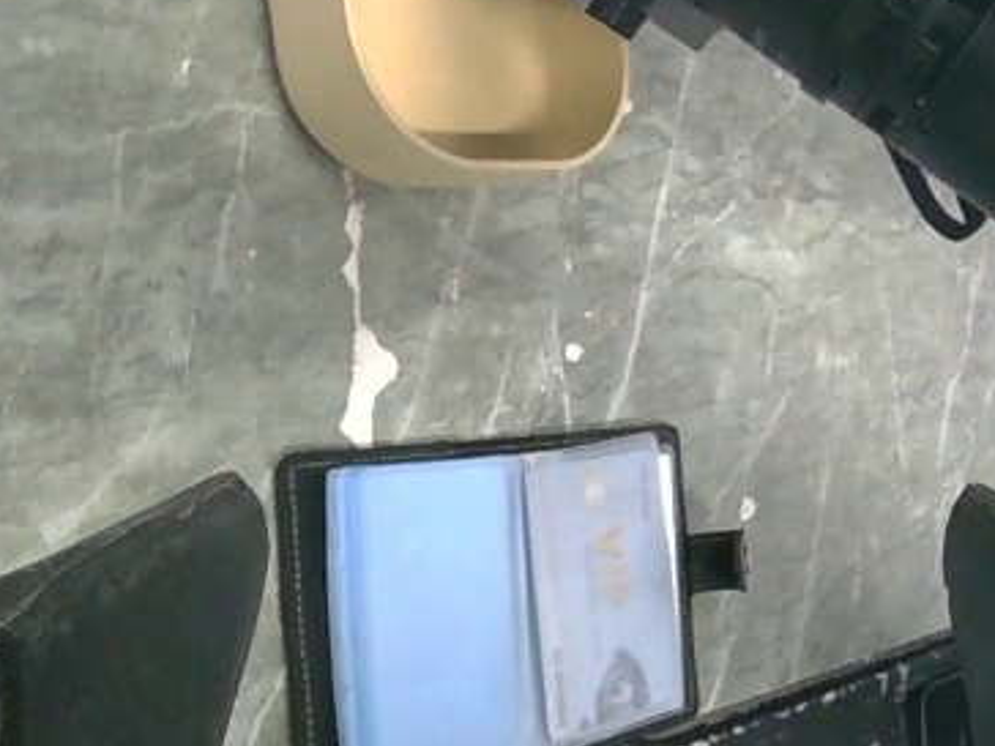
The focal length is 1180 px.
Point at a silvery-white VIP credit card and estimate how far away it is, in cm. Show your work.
Position in the image: (597, 490)
Edges: (596, 447), (620, 730)
Apparent span = √((620 - 596)² + (730 - 447)²) = 284 px
Real span ≈ 9.4 cm
Depth = focal length · real span / apparent span = 1180 · 9.4 / 284 = 39.1 cm
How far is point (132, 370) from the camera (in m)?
0.29
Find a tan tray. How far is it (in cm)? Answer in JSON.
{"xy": [452, 77], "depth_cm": 36.4}
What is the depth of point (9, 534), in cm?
26.6
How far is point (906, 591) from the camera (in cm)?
54.0
